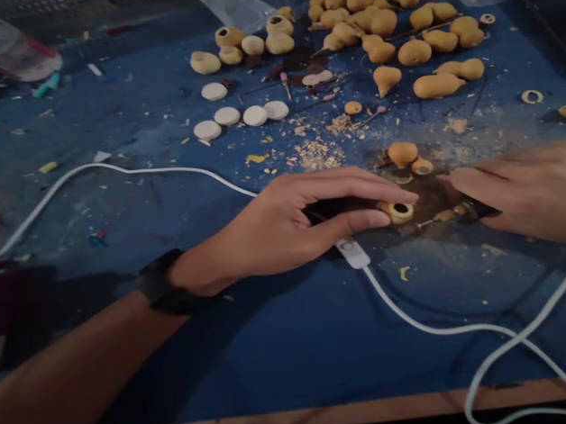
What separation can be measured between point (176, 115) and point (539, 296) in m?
0.39

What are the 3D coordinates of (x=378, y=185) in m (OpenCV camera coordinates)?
(0.059, -0.021, 0.171)

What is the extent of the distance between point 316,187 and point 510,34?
0.987 ft

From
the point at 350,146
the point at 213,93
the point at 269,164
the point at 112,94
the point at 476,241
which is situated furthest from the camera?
the point at 112,94

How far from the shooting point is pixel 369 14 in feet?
0.78

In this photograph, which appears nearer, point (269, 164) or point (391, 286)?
point (391, 286)

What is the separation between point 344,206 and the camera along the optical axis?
0.788ft

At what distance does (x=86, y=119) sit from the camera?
0.37 metres

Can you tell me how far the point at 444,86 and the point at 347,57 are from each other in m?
0.12

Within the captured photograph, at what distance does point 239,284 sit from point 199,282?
5.3cm

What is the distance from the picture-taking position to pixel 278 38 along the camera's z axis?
10.85 inches

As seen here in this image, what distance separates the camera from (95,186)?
33.9cm

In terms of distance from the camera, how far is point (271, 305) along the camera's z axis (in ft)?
0.81

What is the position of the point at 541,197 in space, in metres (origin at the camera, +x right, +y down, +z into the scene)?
(0.140, -0.008, 0.130)

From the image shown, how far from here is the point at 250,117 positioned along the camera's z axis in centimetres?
28.2

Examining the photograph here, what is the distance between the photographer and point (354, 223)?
18.6cm

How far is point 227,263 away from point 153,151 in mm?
203

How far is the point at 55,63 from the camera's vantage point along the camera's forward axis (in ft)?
1.30

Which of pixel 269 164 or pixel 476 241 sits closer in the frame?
pixel 476 241

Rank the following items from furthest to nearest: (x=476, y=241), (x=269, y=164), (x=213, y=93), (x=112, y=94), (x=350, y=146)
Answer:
(x=112, y=94), (x=213, y=93), (x=269, y=164), (x=350, y=146), (x=476, y=241)

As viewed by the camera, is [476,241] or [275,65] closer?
[476,241]

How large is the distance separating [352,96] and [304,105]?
51mm

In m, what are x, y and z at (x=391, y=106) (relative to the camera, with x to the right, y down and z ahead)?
(0.101, -0.131, 0.241)
